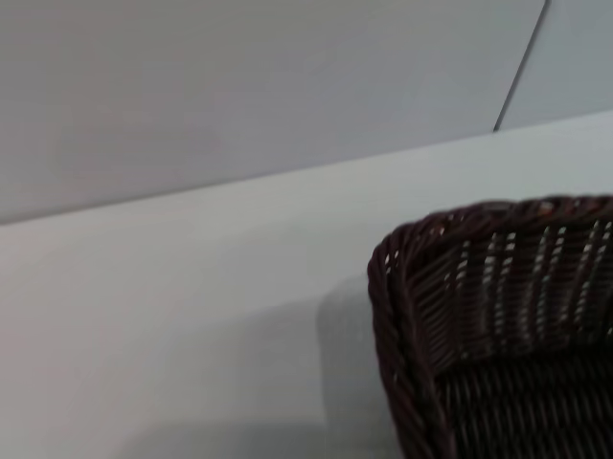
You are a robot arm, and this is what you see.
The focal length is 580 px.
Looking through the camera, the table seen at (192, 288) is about forty-four centimetres away.
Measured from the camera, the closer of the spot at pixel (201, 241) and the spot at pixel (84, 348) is the spot at pixel (84, 348).
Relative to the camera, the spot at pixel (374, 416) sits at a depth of thirty-eight centimetres.
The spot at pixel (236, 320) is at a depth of forty-two centimetres.
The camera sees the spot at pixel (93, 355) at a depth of forty centimetres.
